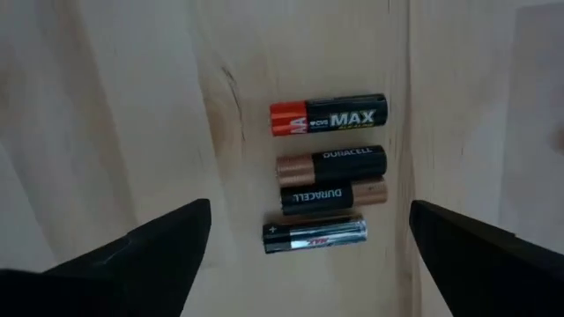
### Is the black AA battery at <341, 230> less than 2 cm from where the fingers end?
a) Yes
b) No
b) No

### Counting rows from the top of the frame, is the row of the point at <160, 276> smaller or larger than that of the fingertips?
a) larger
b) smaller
a) larger

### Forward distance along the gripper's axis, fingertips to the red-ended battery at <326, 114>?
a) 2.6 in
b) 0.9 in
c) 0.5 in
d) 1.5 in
b) 0.9 in

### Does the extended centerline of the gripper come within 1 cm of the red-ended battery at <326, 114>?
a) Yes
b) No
b) No

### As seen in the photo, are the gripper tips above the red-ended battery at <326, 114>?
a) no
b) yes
a) no

